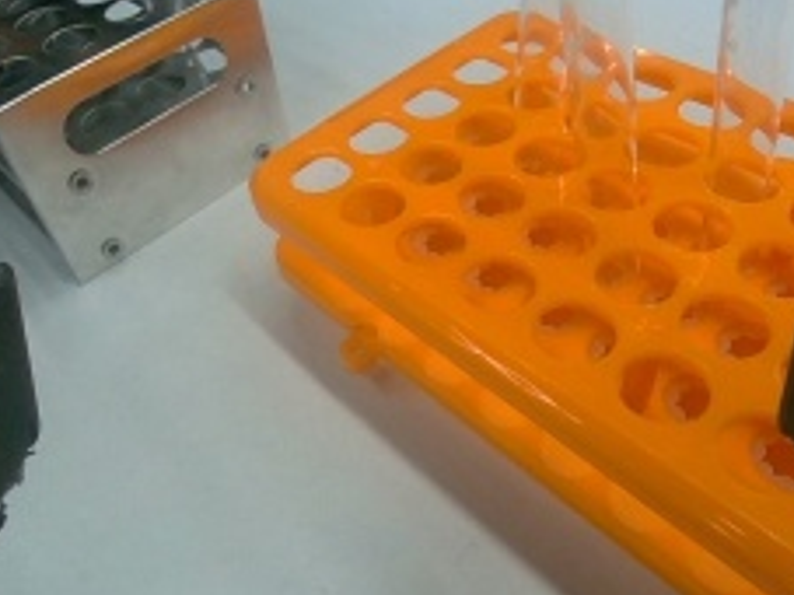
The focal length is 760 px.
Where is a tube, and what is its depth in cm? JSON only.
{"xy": [746, 92], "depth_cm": 17.9}
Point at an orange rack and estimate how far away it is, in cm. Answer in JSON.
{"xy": [568, 285], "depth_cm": 17.6}
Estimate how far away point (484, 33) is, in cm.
25.9
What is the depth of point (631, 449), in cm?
14.7
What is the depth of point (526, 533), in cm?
18.8
